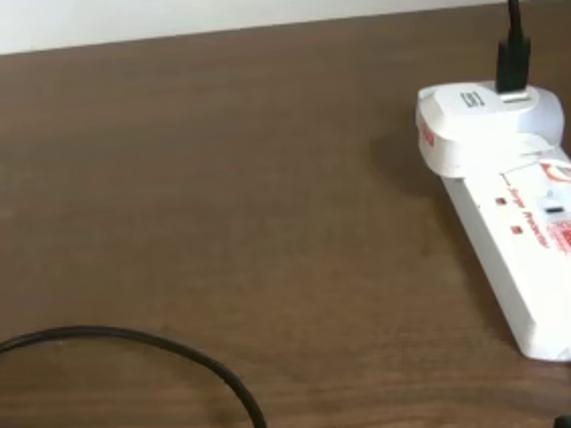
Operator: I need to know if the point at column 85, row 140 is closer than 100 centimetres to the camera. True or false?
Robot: true
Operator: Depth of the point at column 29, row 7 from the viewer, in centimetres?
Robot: About 56 centimetres.
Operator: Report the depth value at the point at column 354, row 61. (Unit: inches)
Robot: Depth: 21 inches.
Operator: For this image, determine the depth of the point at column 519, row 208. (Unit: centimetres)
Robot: 33 centimetres.
